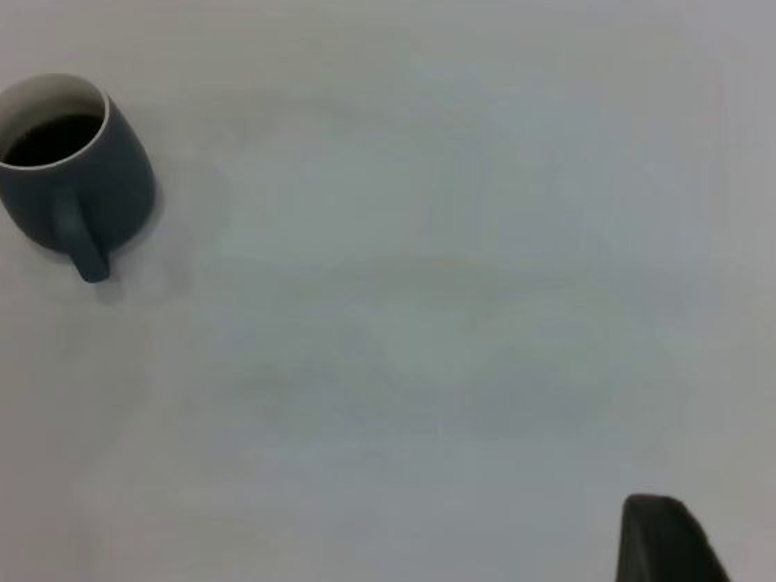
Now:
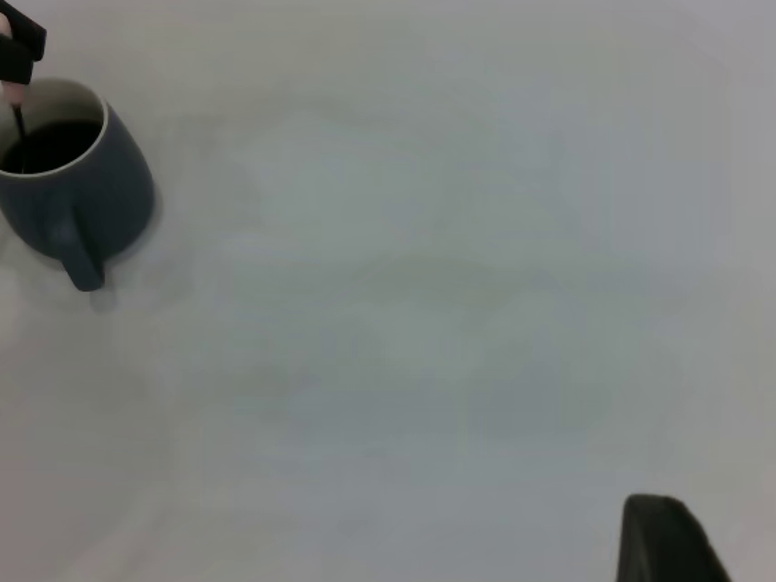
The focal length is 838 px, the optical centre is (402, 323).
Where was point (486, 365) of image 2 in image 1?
[487, 363]
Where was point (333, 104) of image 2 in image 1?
[336, 100]
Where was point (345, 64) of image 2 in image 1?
[349, 60]
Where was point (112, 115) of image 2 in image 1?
[114, 109]
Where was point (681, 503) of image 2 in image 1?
[680, 503]
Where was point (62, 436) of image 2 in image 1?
[62, 429]
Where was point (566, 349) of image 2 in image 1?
[568, 347]
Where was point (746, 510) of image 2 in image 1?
[745, 510]
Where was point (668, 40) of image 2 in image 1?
[672, 40]
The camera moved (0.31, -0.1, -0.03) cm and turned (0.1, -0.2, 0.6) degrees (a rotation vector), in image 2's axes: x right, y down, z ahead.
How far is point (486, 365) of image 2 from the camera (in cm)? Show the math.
In image 1: (487, 363)
Lens distortion: small
Without the rotation = (487, 363) rotated by (-0.1, 0.2, -0.6) degrees = (490, 364)
Shift in x = 490 - 486 = 4 px, too small to triangulate
Depth ~ 52.5 cm
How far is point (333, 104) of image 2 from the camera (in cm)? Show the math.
In image 1: (336, 100)
Lens distortion: small
Without the rotation = (336, 100) rotated by (-0.1, 0.2, -0.6) degrees = (337, 102)
Shift in x = 337 - 333 = 4 px, too small to triangulate
Depth ~ 63.3 cm
